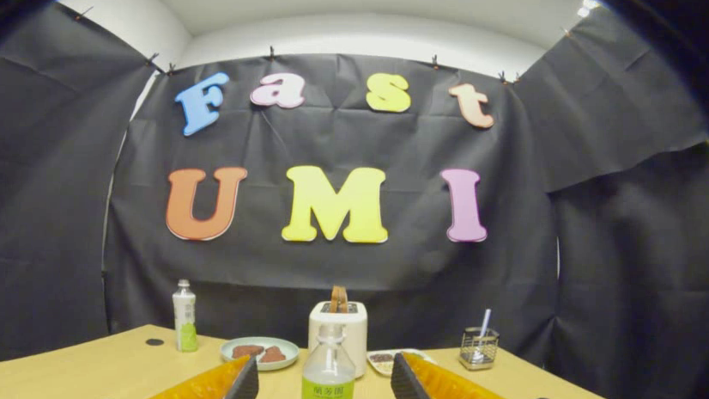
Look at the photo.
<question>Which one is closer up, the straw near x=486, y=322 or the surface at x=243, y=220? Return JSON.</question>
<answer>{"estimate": "straw near x=486, y=322"}</answer>
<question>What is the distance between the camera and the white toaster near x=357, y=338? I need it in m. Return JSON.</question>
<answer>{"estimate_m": 0.486}</answer>
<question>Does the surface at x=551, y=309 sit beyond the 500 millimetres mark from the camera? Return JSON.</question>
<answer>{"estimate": true}</answer>
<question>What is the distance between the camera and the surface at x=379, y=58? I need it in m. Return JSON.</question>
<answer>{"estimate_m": 1.163}</answer>
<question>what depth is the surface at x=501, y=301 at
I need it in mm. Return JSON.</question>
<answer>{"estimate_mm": 806}</answer>
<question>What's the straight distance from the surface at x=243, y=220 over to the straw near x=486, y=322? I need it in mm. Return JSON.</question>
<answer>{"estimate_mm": 792}</answer>
